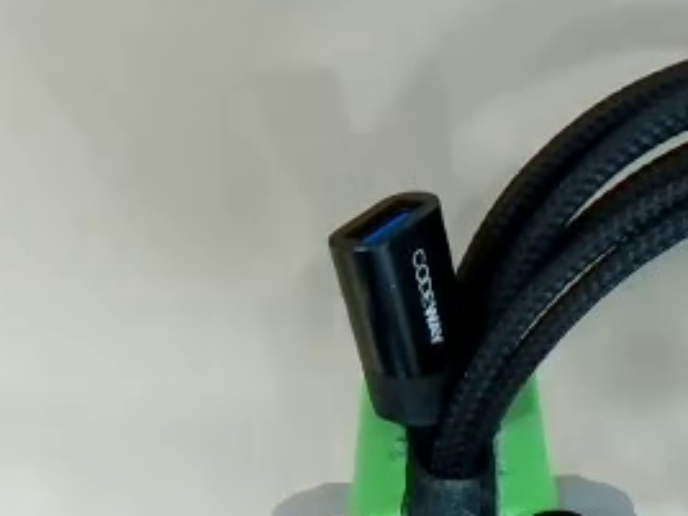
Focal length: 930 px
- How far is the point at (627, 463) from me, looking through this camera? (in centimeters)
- 19.6 centimeters
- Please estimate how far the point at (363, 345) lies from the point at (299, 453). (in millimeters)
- 82 millimeters
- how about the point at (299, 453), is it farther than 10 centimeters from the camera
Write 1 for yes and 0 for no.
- 1
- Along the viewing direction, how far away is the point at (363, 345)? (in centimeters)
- 13.0 centimeters
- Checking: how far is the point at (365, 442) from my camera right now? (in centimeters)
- 13.0 centimeters
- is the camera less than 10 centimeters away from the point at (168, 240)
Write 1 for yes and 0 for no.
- 0
